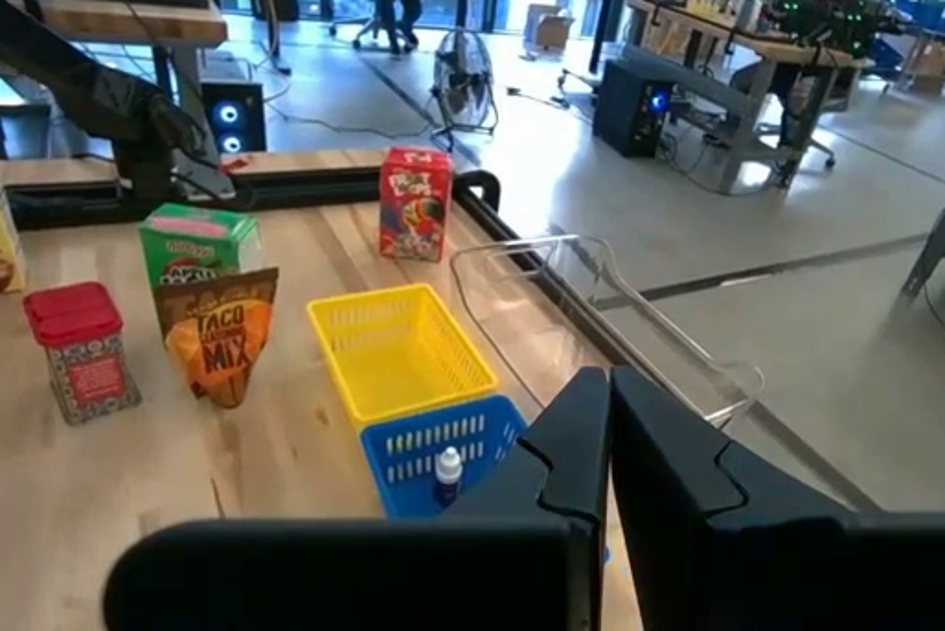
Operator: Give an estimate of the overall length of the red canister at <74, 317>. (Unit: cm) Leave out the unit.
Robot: 9.4
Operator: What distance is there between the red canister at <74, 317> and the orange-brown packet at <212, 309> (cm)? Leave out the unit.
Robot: 8.6
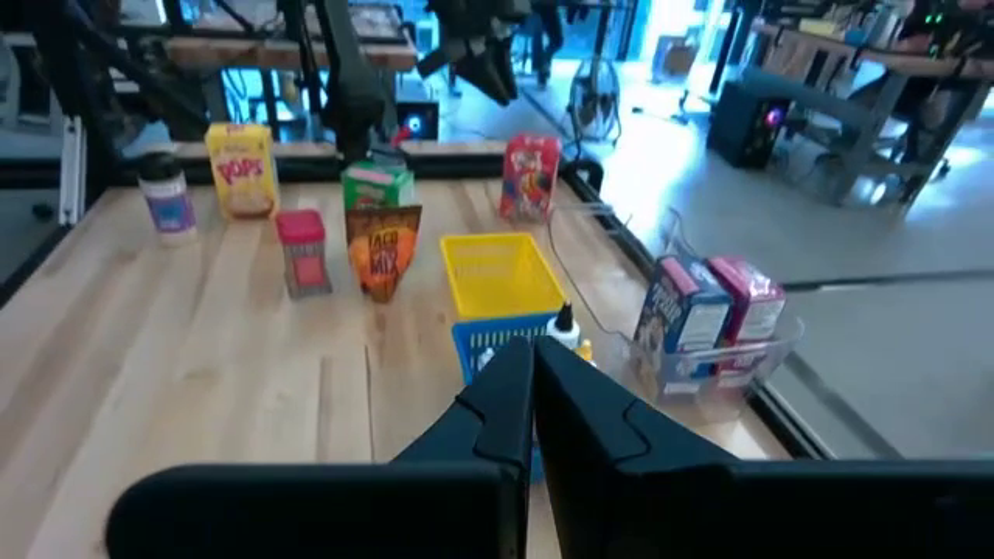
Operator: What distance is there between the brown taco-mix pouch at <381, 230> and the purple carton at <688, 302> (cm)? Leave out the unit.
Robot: 31.3
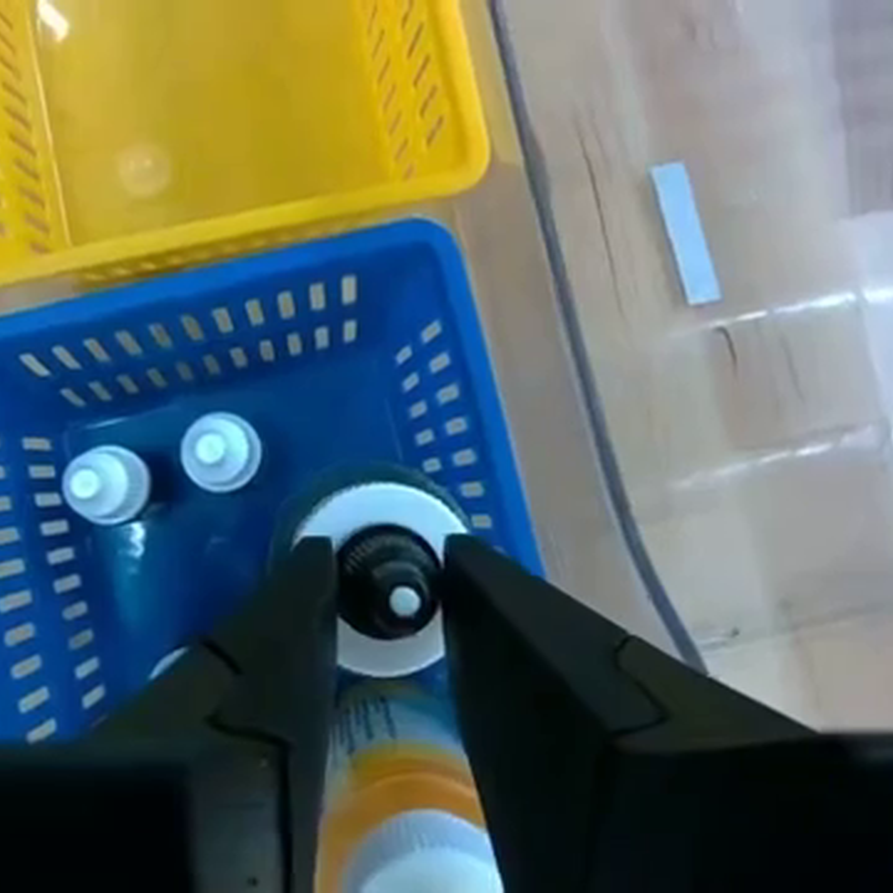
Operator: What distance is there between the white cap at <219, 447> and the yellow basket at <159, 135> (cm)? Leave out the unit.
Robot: 9.8
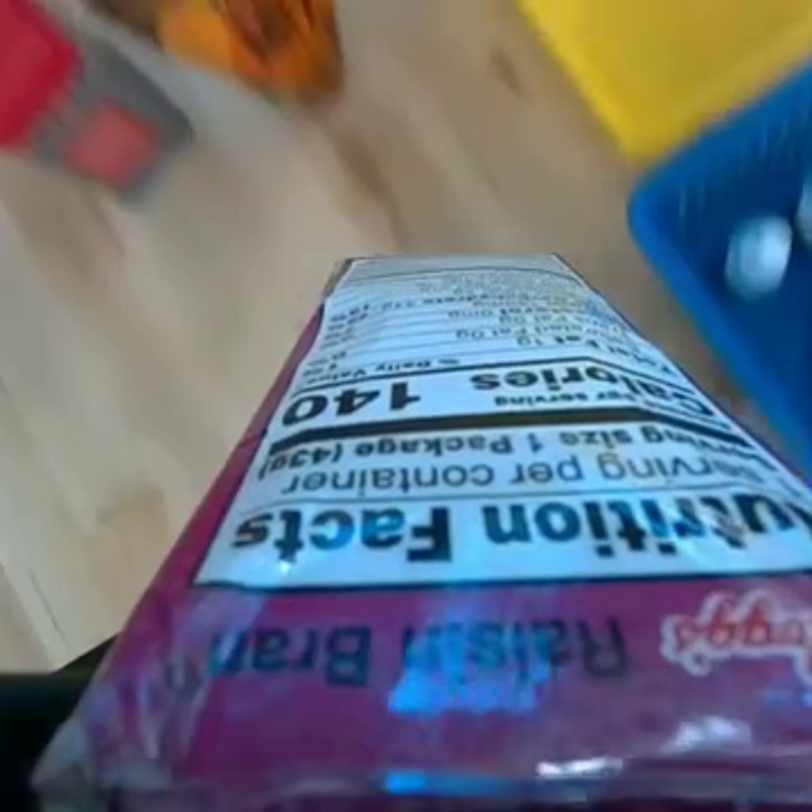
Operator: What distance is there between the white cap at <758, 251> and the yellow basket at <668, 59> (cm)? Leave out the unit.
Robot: 9.1
